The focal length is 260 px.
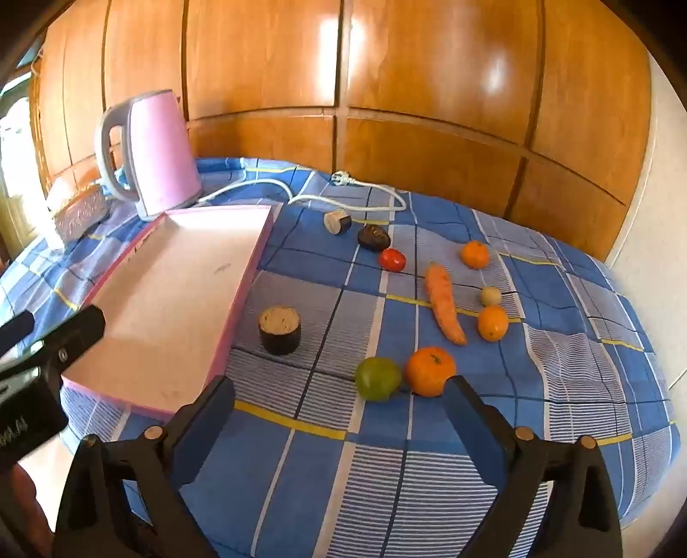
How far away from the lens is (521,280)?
0.31 meters

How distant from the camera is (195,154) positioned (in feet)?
1.71

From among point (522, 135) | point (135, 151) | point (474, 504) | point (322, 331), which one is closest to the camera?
point (474, 504)

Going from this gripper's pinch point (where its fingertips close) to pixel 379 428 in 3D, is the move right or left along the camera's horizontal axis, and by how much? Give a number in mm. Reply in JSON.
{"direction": "right", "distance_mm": 28}

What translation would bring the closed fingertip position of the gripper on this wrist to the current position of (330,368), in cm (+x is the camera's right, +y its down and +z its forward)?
(-0.7, 1.7, 7.4)

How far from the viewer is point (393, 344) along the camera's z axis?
0.742 ft

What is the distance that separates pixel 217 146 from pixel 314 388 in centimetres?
59.4

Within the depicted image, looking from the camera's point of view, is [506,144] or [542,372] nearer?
[542,372]

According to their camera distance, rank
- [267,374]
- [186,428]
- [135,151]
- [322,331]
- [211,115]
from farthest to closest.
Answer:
1. [211,115]
2. [135,151]
3. [322,331]
4. [267,374]
5. [186,428]

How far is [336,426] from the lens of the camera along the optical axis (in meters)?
0.17

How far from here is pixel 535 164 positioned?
0.38 metres

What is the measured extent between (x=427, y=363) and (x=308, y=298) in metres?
0.13

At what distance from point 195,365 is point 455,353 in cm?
22.6

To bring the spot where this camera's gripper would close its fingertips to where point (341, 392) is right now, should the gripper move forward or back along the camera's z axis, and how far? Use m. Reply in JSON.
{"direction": "forward", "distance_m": 0.059}

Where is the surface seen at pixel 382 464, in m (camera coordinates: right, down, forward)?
(0.029, 0.107, 0.146)

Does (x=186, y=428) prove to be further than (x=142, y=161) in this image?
No

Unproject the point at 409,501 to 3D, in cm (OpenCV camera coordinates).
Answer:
(4.6, 12.7, 12.7)

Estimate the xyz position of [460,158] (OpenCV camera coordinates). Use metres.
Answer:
(0.245, -0.281, 0.429)

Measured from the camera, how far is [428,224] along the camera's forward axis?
387 millimetres

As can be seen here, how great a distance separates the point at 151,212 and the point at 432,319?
0.48 meters

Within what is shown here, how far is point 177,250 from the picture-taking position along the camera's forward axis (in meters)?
0.31

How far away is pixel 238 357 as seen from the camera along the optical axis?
8.01 inches

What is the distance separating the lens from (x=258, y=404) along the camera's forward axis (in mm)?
174

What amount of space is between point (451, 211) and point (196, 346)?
0.45 meters

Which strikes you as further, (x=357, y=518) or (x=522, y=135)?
(x=522, y=135)

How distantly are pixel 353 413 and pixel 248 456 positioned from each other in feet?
0.26

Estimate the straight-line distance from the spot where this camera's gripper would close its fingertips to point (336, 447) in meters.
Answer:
0.07
